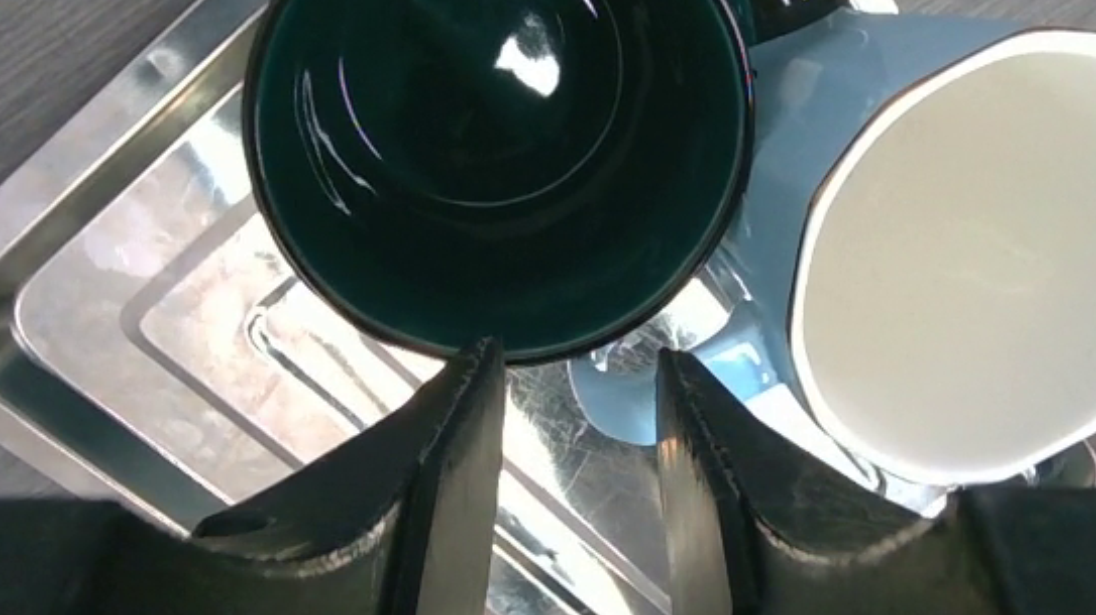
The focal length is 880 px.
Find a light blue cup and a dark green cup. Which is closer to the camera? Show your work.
Light blue cup: at (1046, 279), depth ≈ 16.5 cm
Dark green cup: at (499, 97), depth ≈ 21.4 cm
Compare the depths: 16.5 < 21.4
Answer: light blue cup
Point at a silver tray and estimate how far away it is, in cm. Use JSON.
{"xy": [124, 339], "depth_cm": 23.9}
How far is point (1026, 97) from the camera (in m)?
0.15
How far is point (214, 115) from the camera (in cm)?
22.2
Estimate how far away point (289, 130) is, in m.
0.15
